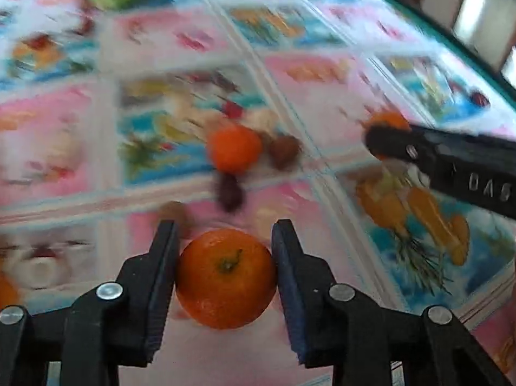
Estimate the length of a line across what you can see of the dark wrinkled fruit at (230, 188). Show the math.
Physical size ≈ 2.4 cm
Edge pixels: (230, 174), (230, 213)
Apparent size = 213 − 174 = 39 px
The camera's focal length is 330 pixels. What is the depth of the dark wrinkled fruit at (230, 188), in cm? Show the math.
Distance = focal length × physical size ÷ apparent size = 330 × 2.4 ÷ 39 = 20.3 cm
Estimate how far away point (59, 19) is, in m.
0.406
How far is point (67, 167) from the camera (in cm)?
22.6
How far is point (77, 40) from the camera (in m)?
0.360
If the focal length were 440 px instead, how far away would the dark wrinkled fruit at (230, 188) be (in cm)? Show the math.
Distance = focal length × physical size ÷ apparent size = 440 × 2.4 ÷ 39 = 27.1 cm
